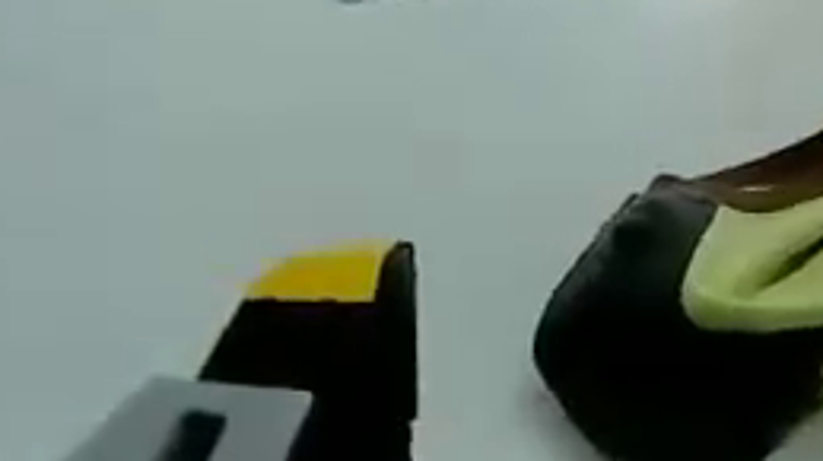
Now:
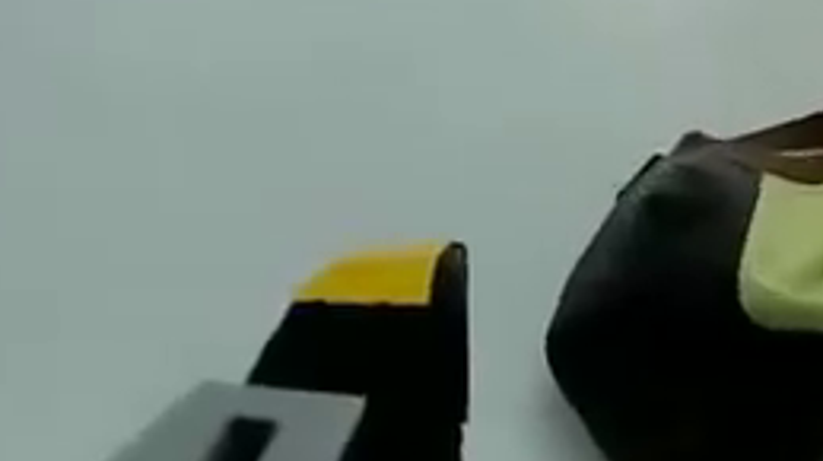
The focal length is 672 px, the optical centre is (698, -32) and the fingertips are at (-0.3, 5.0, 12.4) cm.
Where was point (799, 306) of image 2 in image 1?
[735, 311]
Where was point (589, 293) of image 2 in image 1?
[565, 306]
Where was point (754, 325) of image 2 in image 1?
[696, 328]
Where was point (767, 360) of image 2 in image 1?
[713, 358]
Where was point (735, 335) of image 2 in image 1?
[684, 337]
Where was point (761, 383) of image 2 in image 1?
[709, 377]
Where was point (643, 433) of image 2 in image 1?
[614, 423]
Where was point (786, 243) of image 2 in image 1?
[726, 261]
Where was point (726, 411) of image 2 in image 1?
[677, 399]
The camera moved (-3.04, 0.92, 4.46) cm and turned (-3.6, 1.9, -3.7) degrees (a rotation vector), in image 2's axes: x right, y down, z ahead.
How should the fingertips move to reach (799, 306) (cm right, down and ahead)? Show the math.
Same point in image 1: (735, 311)
Lens distortion: too large to triangulate
Depth by eye: about 16.7 cm
Right of the camera: about 2.8 cm
Down from the camera: about 9.3 cm
Offset = (right, down, depth) - fingertips = (2.8, 9.3, 16.7) - (-0.3, 5.0, 12.4) = (3.1, 4.3, 4.3) cm
Would the fingertips close on that exact spot? no
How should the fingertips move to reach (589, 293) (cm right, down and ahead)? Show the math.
Same point in image 1: (565, 306)
Lens distortion: too large to triangulate
Depth by eye: about 17.6 cm
Right of the camera: about -3.1 cm
Down from the camera: about 9.4 cm
Offset = (right, down, depth) - fingertips = (-3.1, 9.4, 17.6) - (-0.3, 5.0, 12.4) = (-2.8, 4.4, 5.2) cm
Would the fingertips close on that exact spot? no
